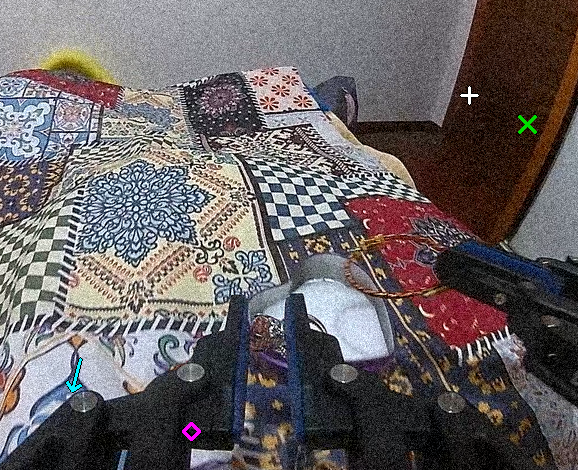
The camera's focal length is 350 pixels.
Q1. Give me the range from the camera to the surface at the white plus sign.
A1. 176.4 centimetres.

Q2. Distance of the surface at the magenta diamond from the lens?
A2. 6.8 centimetres.

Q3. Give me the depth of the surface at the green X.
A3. 143.9 centimetres.

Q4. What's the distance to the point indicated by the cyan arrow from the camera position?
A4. 15.3 centimetres.

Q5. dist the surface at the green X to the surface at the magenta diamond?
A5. 196.2 centimetres.

